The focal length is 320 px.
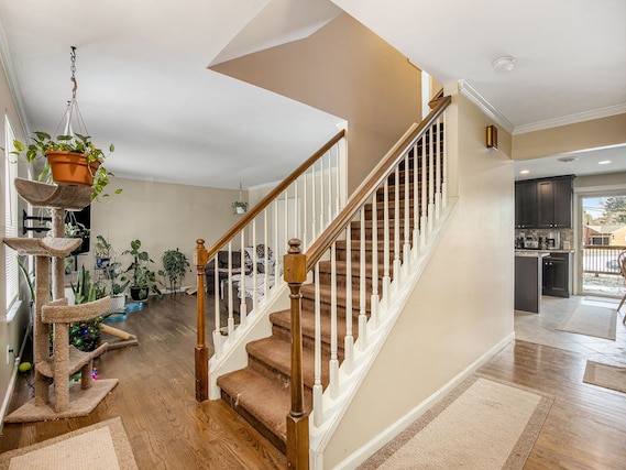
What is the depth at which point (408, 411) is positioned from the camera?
2057 millimetres

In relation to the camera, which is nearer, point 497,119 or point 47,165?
point 47,165

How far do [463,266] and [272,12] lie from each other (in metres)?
2.37

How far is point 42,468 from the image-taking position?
1747 millimetres

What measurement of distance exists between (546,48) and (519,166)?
4.05 metres

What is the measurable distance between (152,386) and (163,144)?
303 cm

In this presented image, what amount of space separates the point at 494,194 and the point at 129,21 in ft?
10.7

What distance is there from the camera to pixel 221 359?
2393 mm

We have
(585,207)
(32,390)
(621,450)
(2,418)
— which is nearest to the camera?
(621,450)

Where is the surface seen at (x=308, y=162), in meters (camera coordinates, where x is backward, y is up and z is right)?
(-2.96, 0.67, -0.04)

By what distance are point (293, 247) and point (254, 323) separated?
1.26 meters

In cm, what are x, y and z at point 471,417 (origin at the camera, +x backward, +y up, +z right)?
(-211, -124, 107)

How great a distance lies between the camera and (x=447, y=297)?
241 centimetres

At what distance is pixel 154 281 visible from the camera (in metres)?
6.64

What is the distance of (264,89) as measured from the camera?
9.04 ft

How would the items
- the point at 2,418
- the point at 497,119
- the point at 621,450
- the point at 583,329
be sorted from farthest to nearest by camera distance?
the point at 583,329
the point at 497,119
the point at 2,418
the point at 621,450

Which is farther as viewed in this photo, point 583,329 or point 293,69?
point 583,329

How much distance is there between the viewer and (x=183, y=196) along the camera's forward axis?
24.2 feet

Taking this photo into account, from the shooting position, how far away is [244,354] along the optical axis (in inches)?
97.5

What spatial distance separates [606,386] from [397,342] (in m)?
2.04

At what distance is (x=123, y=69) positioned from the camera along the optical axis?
2.42 meters

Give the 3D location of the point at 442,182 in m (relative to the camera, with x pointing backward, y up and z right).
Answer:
(-2.67, 0.45, 1.11)

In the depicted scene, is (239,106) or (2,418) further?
(239,106)
